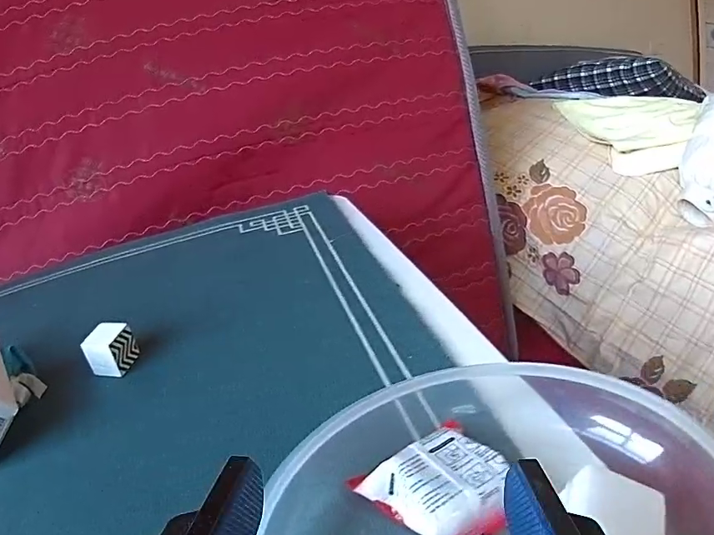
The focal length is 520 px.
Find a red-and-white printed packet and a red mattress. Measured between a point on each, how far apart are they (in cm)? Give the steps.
Red-and-white printed packet: at (441, 488), depth ≈ 21.6 cm
Red mattress: at (19, 22), depth ≈ 51.1 cm
Difference in the image plane ≈ 76.6 cm
Depth difference = 51.1 - 21.6 = 29.5 cm
Distance = sqrt(difference in the image plane^2 + depth difference^2) = sqrt(76.6^2 + 29.5^2) = 82.1 cm
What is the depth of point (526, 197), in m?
0.951
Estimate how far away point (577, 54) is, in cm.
178.0
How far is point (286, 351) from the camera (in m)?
0.365
